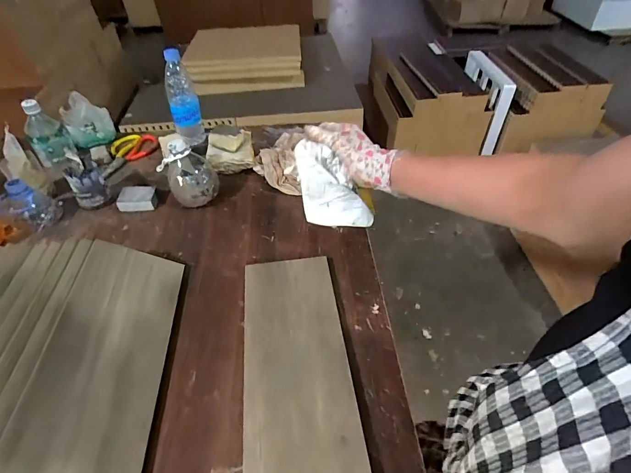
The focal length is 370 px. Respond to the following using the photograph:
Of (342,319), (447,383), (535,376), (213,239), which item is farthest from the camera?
(447,383)

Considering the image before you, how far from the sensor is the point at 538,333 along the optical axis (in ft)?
4.580

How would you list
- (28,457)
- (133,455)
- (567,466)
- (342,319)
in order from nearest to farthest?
(567,466) → (28,457) → (133,455) → (342,319)

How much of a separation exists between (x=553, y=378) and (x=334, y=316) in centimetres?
33.0

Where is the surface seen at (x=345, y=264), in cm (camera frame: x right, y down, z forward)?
(5.1, 4.7, 61.5)

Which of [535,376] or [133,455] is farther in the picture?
[133,455]

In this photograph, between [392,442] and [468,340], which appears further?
[468,340]

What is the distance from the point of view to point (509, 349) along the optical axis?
1.333m

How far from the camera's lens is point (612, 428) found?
172mm

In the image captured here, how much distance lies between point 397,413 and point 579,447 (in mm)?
284

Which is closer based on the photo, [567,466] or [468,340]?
[567,466]

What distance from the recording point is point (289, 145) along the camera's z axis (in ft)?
2.643

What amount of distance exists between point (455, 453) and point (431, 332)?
3.521 ft

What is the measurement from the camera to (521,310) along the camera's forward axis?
1.491 m

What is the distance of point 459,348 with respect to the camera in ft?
4.400

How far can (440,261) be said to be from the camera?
4.828 feet

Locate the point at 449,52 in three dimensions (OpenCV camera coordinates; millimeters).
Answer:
(687, -944, 1879)

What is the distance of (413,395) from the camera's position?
1.240 meters

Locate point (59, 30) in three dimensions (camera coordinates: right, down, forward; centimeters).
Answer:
(-104.1, -83.8, 148.7)

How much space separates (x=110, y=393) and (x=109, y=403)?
11 millimetres

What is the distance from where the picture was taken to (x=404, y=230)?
1732 mm

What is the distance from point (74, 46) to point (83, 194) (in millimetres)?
1287

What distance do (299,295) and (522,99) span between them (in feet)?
5.001
